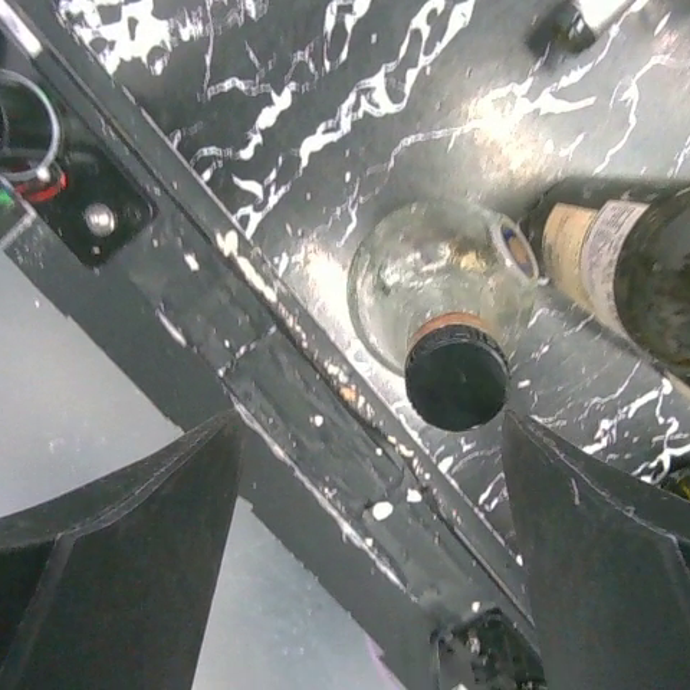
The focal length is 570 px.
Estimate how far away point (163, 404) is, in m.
0.437
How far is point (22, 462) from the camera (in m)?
0.461
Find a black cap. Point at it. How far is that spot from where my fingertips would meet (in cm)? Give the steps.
Where the fingertips would meet: pixel (371, 425), depth ~ 14.9 cm
Black cap: pixel (454, 365), depth ~ 14.7 cm
Forward = object depth - fingertip depth = 14.7 - 14.9 = -0.2 cm
Right of the fingertips ~ 2.2 cm
Down from the fingertips ~ -1.6 cm
Total distance = sqrt(forward**2 + right**2 + down**2) = sqrt((-0.2)**2 + 2.2**2 + (-1.6)**2) = 2.7 cm
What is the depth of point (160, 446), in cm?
44.7
